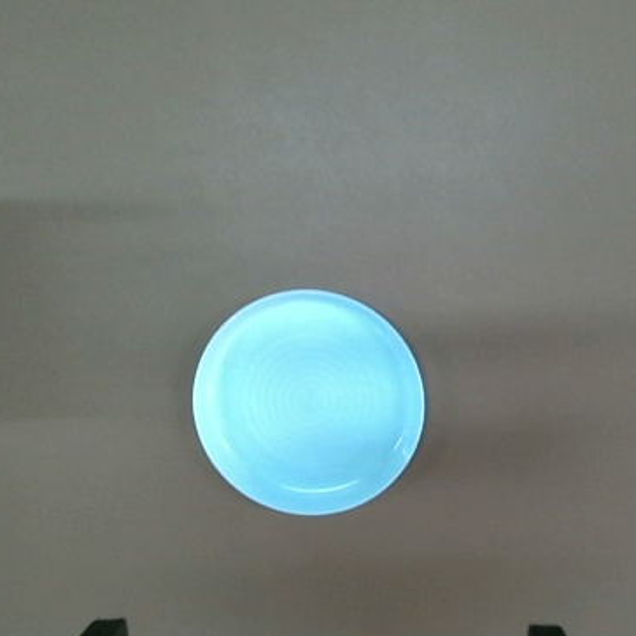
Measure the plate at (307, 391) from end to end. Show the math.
True size ≈ 18.6 cm
Endpoints: (227, 321), (389, 483)
Apparent size = √((389 − 227)² + (483 − 321)²) = 229 px
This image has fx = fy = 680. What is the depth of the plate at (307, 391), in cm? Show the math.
Distance = focal length × true size / apparent size = 680 × 18.6 / 229 = 55.2 cm
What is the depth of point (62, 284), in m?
0.540
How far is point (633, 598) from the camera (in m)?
0.597
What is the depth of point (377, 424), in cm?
56.0
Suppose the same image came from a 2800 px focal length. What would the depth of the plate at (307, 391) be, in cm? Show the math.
Distance = focal length × true size / apparent size = 2800 × 18.6 / 229 = 227.4 cm
